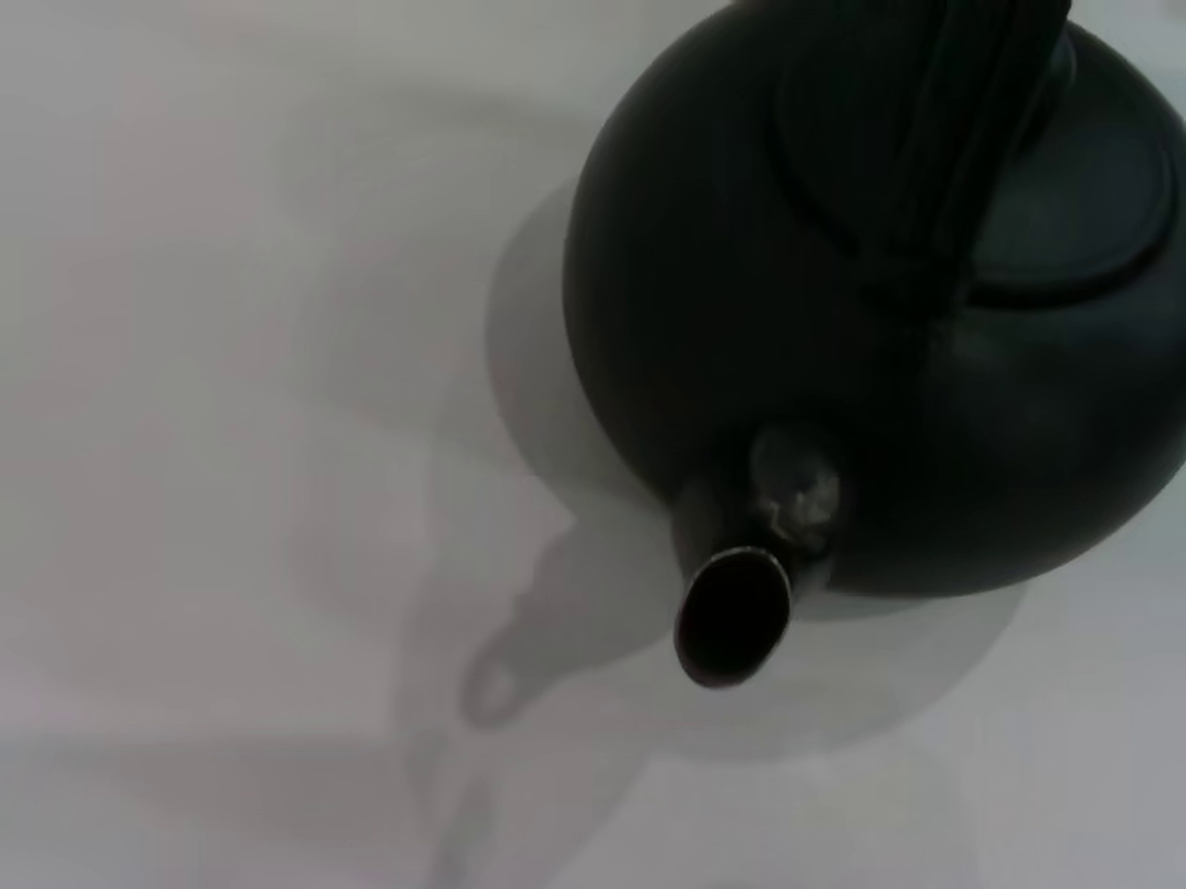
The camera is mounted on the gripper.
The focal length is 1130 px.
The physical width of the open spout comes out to 1.0 in.
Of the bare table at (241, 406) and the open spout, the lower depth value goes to the open spout.
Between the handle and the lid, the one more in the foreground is the handle.
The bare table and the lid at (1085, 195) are 7.0 in apart.
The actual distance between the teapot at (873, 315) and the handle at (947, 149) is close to 1.4 in.
